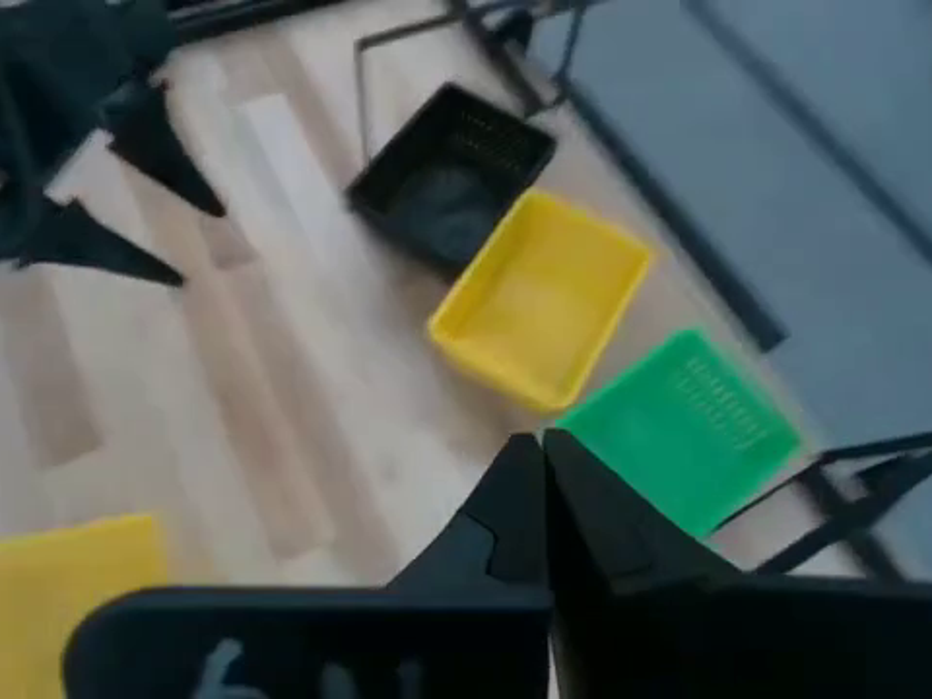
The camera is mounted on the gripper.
gripper advance needed to reach the yellow basket at (529, 313) - 41 centimetres
gripper advance to level with the green basket at (684, 428) - 33 centimetres
the green basket at (684, 428) left-right offset from the fingertips - 15 centimetres to the right
